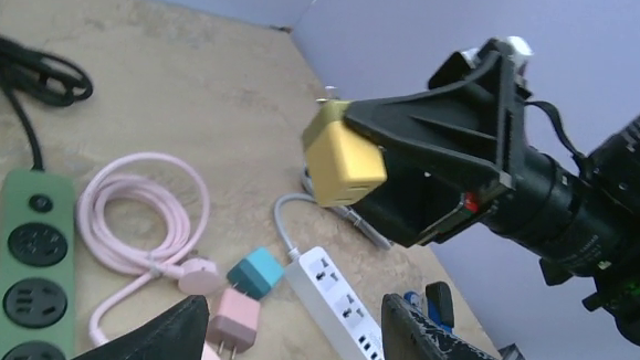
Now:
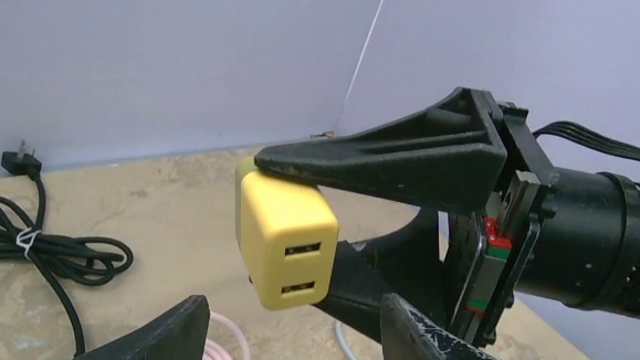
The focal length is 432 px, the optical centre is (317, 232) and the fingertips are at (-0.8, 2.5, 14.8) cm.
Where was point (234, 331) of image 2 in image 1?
[200, 192]
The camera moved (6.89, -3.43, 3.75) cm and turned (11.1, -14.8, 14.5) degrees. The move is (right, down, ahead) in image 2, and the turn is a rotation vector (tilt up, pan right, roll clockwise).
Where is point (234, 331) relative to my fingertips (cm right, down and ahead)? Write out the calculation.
Match in image 1: (200, 192)
Lens distortion: small
Corrected for the turn = (200, 192) rotated by (-11.1, 14.8, -14.5) degrees = (318, 291)
Parallax in x = 318 - 234 = 84 px
Pixels from centre = 318 - 317 = 1 px
Depth = (focal length * move right - pixels from centre * move ahead) / parallax = (432 * 6.89 - 1 * 3.75) / 84 = (2976.48 - 3.75) / 84 = 2972.73 / 84 = 35.4 cm
Right of the camera = (x - centre x) * depth / focal length = (234 - 317) * 35.4 / 432 = -6.8 cm
Down from the camera = (y - centre y) * depth / focal length = (331 - 232) * 35.4 / 432 = 8.1 cm
Offset = (right, down, depth) - fingertips = (-6.8, 8.1, 35.4) - (-0.8, 2.5, 14.8) = (-6.0, 5.6, 20.6) cm
Between the fingers? no
